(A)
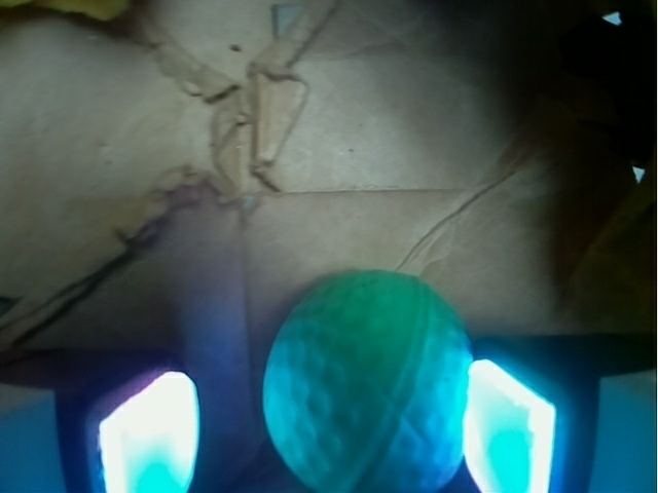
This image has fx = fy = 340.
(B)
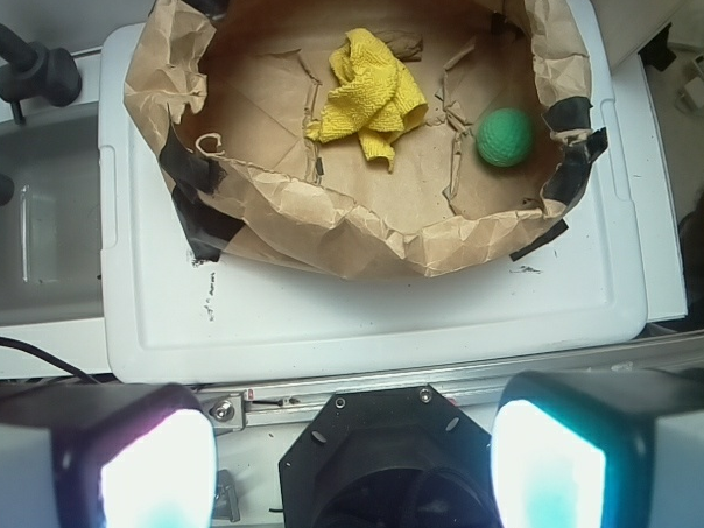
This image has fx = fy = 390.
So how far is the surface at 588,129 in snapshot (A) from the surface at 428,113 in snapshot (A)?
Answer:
They're about 4.2 centimeters apart.
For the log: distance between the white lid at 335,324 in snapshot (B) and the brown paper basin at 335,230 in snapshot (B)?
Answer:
About 12.0 centimeters apart.
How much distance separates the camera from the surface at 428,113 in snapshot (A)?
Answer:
It's roughly 7.2 centimeters from the lens.
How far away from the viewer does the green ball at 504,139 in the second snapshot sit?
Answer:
Close to 26.8 centimeters.
